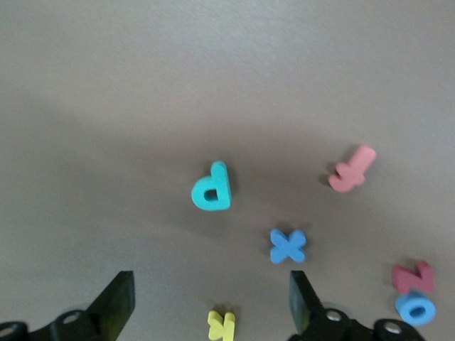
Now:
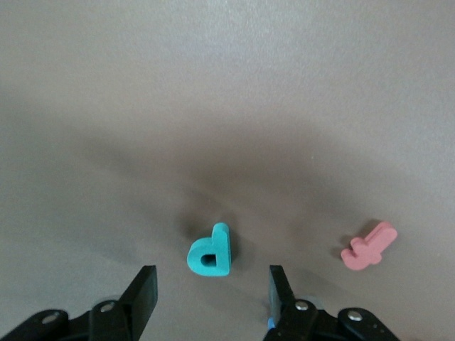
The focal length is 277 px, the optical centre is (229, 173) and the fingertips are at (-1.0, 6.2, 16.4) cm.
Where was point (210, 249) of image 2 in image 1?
[211, 185]
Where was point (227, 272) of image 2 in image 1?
[229, 205]
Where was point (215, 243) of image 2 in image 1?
[214, 179]
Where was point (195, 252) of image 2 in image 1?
[198, 189]
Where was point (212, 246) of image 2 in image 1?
[213, 182]
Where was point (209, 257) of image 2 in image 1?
[211, 192]
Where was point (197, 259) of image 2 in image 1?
[200, 195]
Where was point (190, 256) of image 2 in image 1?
[194, 193]
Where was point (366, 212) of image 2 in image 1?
[346, 137]
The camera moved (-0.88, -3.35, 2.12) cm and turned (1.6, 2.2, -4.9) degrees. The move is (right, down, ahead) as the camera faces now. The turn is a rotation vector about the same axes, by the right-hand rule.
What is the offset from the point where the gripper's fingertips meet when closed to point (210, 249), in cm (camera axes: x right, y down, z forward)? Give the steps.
Match in image 1: (211, 185)
Lens distortion: small
Corrected for the turn = (211, 185) rotated by (-1.6, -2.2, 4.9) degrees = (199, 191)
Disparity in y = 191 - 249 = -58 px
Pixels from centre = 191 - 173 = 18 px
Depth = (focal length × move down - pixels from centre × move ahead) / disparity = (277 × (-3.35) - 18 × 2.12) / (-58) = (-927.95 - 38.16) / (-58) = -966.11 / (-58) = 16.7 cm
Right of the camera = (x - centre x) × depth / focal length = (210 - 229) × 16.7 / 277 = -1.1 cm
Down from the camera = (y - centre y) × depth / focal length = (249 - 173) × 16.7 / 277 = 4.6 cm
From the fingertips = (right, down, depth) - fingertips = (-1.1, 4.6, 16.7) - (-1.0, 6.2, 16.4) = (-0.1, -1.6, 0.3) cm
Would the fingertips close on that exact spot? maybe
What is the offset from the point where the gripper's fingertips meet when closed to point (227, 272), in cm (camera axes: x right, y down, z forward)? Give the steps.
Match in image 1: (229, 205)
Lens distortion: small
Corrected for the turn = (229, 205) rotated by (-1.6, -2.2, 4.9) degrees = (215, 212)
Disparity in y = 212 - 272 = -60 px
Pixels from centre = 212 - 173 = 39 px
Depth = (focal length × move down - pixels from centre × move ahead) / disparity = (277 × (-3.35) - 39 × 2.12) / (-60) = (-927.95 - 82.68) / (-60) = -1010.63 / (-60) = 16.8 cm
Right of the camera = (x - centre x) × depth / focal length = (227 - 229) × 16.8 / 277 = -0.1 cm
Down from the camera = (y - centre y) × depth / focal length = (272 - 173) × 16.8 / 277 = 6.0 cm
From the fingertips = (right, down, depth) - fingertips = (-0.1, 6.0, 16.8) - (-1.0, 6.2, 16.4) = (0.9, -0.2, 0.4) cm
Would the fingertips close on that exact spot? yes
